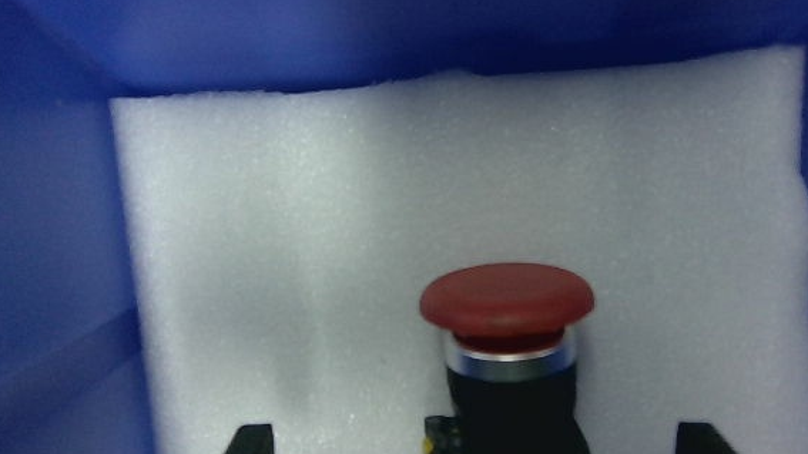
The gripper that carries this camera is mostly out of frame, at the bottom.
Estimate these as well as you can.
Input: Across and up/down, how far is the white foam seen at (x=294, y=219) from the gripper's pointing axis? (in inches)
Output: You'd move 1.9 inches left and 2.0 inches up.
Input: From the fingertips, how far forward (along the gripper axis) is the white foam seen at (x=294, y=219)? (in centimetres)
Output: Roughly 2.0 centimetres ahead of the tips.
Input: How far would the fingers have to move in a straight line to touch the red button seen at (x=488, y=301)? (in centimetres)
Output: Distance is 4.0 centimetres.
